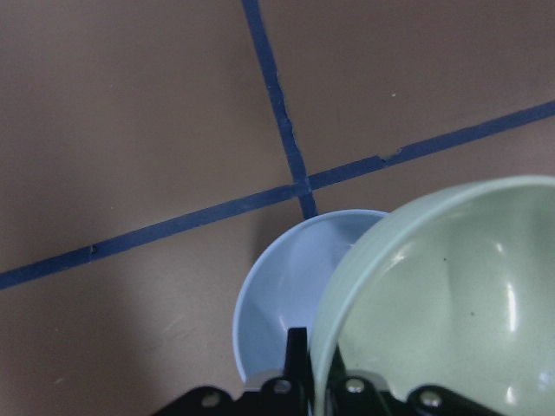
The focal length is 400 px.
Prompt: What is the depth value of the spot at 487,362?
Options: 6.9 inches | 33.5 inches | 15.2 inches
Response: 6.9 inches

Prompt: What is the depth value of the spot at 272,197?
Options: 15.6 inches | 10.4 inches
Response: 10.4 inches

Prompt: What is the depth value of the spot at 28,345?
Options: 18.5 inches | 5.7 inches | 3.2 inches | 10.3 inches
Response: 10.3 inches

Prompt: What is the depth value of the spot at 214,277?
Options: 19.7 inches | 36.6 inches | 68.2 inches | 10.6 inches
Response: 10.6 inches

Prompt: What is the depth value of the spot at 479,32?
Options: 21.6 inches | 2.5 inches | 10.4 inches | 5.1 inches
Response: 10.4 inches

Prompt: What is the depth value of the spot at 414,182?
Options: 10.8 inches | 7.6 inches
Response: 10.8 inches

